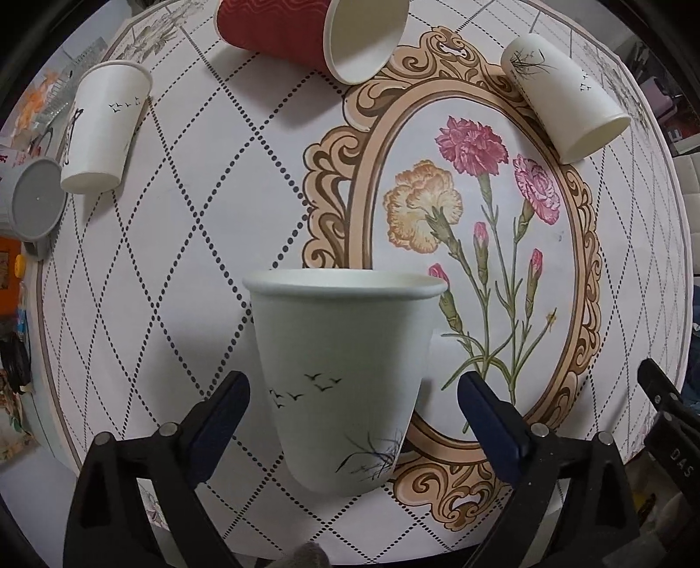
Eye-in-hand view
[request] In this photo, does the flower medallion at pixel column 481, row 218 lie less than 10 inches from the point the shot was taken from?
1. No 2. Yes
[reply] 2. Yes
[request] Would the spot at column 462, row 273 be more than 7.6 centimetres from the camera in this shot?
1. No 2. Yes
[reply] 2. Yes
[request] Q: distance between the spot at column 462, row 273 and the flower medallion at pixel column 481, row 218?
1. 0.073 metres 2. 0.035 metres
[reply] 2. 0.035 metres
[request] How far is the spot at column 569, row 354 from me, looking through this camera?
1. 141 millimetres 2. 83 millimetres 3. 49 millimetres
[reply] 1. 141 millimetres
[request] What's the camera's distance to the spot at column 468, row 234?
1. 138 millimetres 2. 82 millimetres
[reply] 1. 138 millimetres
